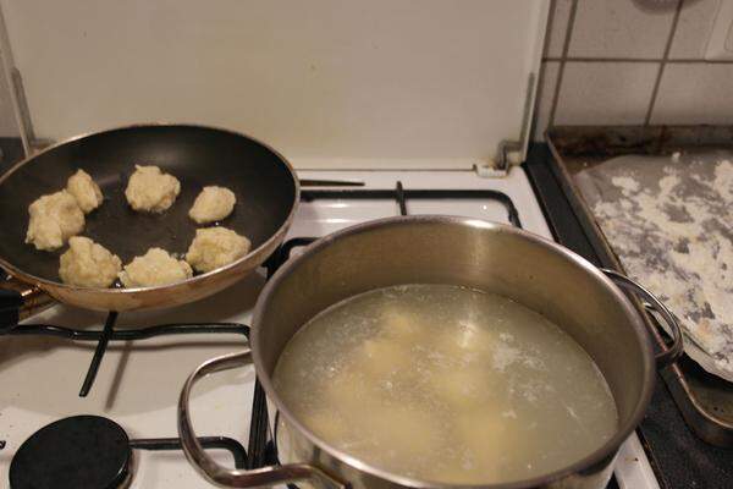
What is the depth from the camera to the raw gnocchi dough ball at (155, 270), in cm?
70.0
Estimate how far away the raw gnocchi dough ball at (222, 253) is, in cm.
73.2
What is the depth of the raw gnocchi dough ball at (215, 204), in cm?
81.5
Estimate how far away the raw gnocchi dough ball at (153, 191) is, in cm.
82.2
